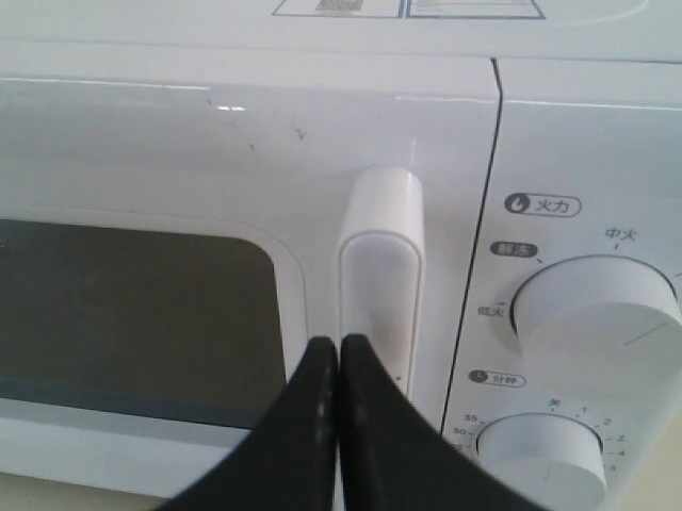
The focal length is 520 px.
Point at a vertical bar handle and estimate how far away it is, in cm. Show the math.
Pixel: (382, 266)
Opposite edges: (338, 277), (421, 282)
Size in the image = √((421 − 338)² + (282 − 277)²) = 83 px
Physical size ≈ 2.1 cm
Distance = focal length × physical size / size in the image = 520 × 2.1 / 83 = 13.2 cm
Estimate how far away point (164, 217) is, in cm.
16.8
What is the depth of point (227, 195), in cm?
15.8
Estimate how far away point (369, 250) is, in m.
0.125
